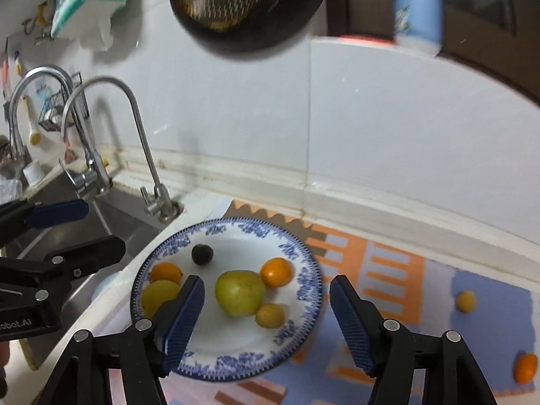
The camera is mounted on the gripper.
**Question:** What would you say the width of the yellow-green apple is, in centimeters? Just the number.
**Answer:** 4.8

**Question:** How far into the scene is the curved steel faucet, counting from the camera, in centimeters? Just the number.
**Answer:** 26.4

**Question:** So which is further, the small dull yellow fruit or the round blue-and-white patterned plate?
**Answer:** round blue-and-white patterned plate

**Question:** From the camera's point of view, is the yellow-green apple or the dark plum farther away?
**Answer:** dark plum

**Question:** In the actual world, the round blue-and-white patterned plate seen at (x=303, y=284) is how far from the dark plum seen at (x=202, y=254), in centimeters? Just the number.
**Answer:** 12.2

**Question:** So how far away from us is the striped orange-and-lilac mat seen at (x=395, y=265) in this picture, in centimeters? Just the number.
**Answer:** 25.8

